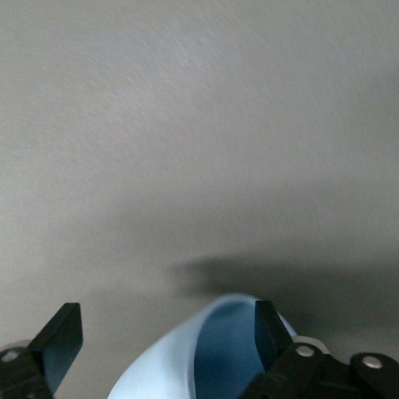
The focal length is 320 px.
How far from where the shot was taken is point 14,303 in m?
0.268

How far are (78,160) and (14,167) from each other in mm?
60

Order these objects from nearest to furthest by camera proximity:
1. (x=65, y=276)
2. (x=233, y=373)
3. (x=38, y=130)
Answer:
(x=233, y=373) → (x=38, y=130) → (x=65, y=276)

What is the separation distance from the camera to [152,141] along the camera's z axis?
0.165m

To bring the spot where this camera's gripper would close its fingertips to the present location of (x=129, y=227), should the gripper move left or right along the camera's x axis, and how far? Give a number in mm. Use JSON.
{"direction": "left", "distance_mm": 26}

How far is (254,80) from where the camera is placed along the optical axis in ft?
0.448

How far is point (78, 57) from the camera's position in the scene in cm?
16.6

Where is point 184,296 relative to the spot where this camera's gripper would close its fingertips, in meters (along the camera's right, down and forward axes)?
(0.007, -0.007, 0.026)

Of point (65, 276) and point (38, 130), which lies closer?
point (38, 130)

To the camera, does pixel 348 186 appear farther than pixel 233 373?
No

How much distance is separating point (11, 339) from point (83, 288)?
0.425 ft

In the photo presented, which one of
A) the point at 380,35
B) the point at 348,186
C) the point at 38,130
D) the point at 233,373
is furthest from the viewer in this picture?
the point at 38,130

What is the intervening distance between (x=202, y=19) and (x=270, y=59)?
0.034 m

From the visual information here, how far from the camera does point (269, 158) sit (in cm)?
14.4

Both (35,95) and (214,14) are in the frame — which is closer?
(214,14)

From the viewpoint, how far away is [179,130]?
0.157 metres

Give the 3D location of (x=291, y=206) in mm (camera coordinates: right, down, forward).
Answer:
(42, 3, 147)

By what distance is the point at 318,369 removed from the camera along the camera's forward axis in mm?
99

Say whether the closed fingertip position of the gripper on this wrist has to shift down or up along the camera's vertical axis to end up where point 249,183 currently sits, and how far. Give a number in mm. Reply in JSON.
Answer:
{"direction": "up", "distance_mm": 72}

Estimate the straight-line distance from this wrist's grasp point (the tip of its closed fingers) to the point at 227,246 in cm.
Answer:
5.0

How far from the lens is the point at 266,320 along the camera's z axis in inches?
5.20

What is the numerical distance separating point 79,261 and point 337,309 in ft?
0.530

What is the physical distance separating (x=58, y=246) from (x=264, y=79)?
0.570 ft

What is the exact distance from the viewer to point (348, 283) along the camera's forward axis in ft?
0.487

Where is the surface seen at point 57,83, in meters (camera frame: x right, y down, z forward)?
(-0.080, -0.065, 0.177)

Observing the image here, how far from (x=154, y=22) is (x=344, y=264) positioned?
0.139 m

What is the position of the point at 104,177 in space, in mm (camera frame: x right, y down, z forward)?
(-55, -12, 185)
